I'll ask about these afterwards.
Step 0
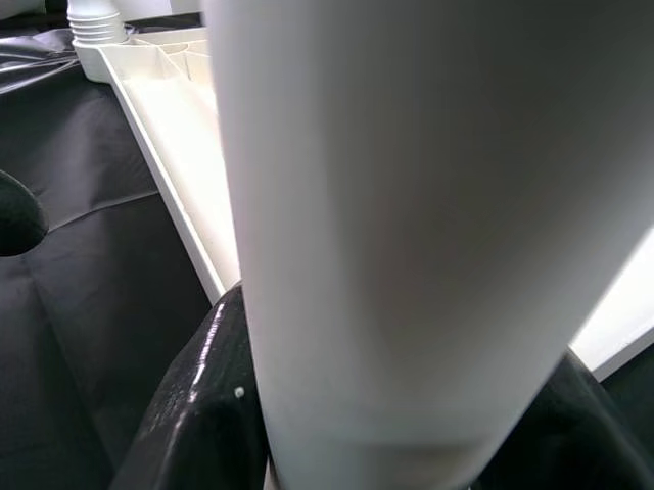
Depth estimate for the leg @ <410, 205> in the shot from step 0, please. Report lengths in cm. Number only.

4.7

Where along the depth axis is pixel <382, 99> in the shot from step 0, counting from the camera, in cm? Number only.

4.3

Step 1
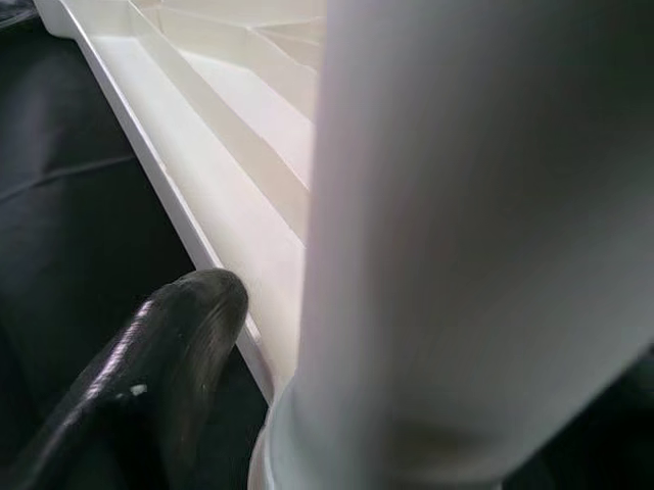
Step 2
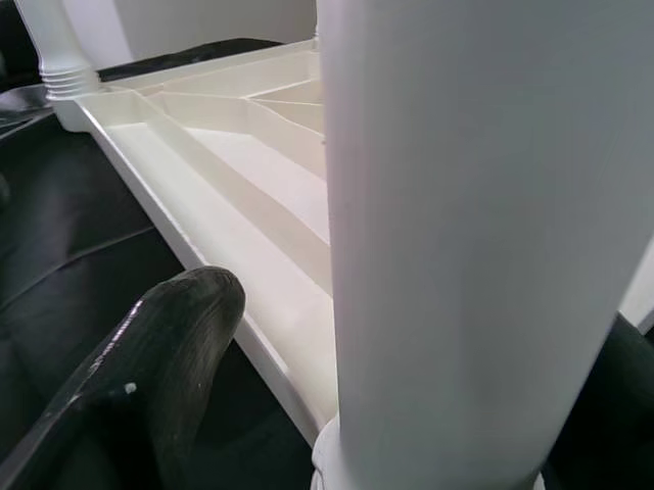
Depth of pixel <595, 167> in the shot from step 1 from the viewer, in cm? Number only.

8.7

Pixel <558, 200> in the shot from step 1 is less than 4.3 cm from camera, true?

nope

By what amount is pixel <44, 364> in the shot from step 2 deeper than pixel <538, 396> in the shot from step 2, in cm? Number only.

12.3

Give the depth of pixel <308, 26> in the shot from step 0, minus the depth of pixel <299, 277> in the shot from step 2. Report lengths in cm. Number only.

-14.3

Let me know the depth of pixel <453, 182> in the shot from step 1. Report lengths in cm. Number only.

9.0

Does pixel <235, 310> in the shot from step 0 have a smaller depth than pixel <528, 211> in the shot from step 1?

yep

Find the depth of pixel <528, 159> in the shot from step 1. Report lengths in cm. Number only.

8.4

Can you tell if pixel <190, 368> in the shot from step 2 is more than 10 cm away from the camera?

nope

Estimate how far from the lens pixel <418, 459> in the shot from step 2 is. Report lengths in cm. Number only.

6.1

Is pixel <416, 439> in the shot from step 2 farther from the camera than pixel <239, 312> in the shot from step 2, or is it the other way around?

pixel <239, 312> in the shot from step 2

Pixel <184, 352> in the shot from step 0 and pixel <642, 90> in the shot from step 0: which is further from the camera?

pixel <184, 352> in the shot from step 0

